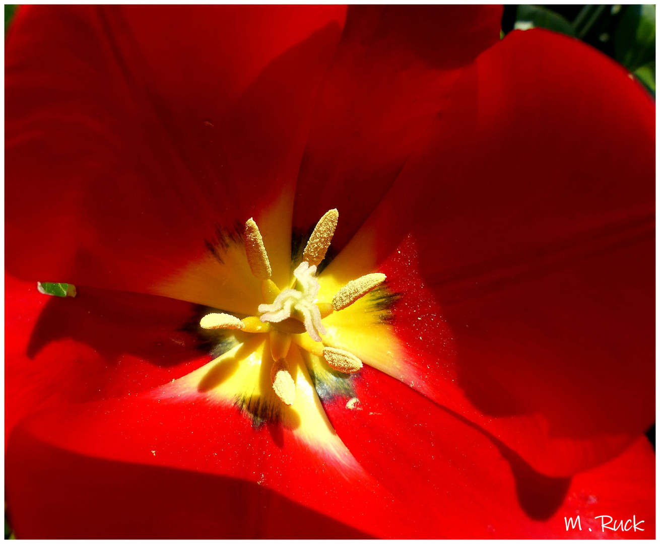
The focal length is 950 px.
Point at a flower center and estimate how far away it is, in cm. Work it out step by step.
Pixel: (295, 307)
Endpoints: (285, 403), (327, 212)
Size in the image = √((327 − 285)² + (403 − 212)²) = 196 px
True size ≈ 3.9 cm
Distance = focal length × true size / size in the image = 950 × 3.9 / 196 = 18.9 cm
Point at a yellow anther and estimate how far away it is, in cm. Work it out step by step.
Pixel: (256, 251)
Endpoints: (248, 219), (263, 278)
Size in the image = √((263 − 248)² + (278 − 219)²) = 61 px
True size ≈ 1.2 cm
Distance = focal length × true size / size in the image = 950 × 1.2 / 61 = 18.7 cm
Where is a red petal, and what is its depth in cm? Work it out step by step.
Pixel: (531, 252)
Endpoints: (521, 34), (541, 470)
Size in the image = √((541 − 521)² + (470 − 34)²) = 436 px
True size ≈ 8.3 cm
Distance = focal length × true size / size in the image = 950 × 8.3 / 436 = 18.1 cm
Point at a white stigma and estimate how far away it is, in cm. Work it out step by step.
Pixel: (298, 302)
Endpoints: (283, 320), (312, 265)
Size in the image = √((312 − 283)² + (320 − 265)²) = 62 px
True size ≈ 1.2 cm
Distance = focal length × true size / size in the image = 950 × 1.2 / 62 = 18.4 cm
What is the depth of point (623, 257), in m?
0.17
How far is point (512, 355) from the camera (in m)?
0.19
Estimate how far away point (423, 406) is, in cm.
18.8
